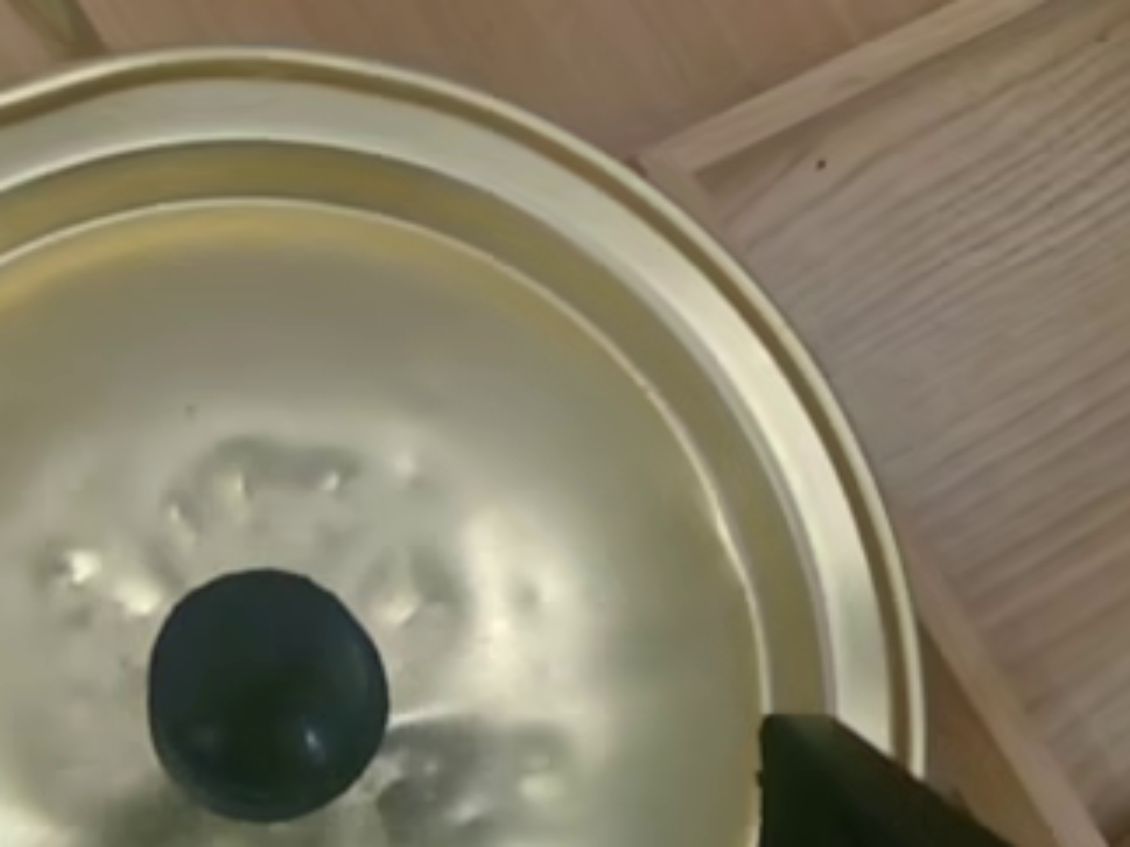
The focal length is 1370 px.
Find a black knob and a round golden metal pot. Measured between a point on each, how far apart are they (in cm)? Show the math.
Black knob: pixel (271, 698), depth ≈ 14.0 cm
Round golden metal pot: pixel (124, 330), depth ≈ 17.5 cm
Difference across the image ≈ 4.8 cm
Depth difference = 17.5 - 14.0 = 3.5 cm
Total distance = √(difference across the image² + depth difference²) = √(4.8² + 3.5²) = 5.9 cm
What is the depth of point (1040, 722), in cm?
25.3
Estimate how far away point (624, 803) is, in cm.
17.1
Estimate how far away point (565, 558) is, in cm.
17.7
